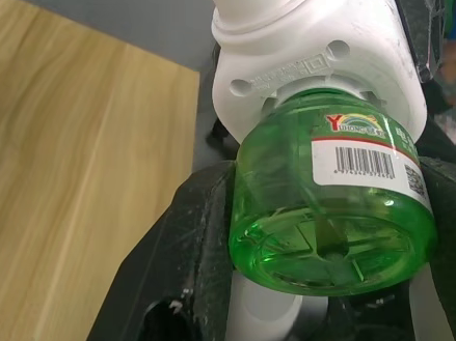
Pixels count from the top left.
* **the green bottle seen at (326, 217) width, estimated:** 3.8 centimetres
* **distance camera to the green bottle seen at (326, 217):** 7.1 centimetres
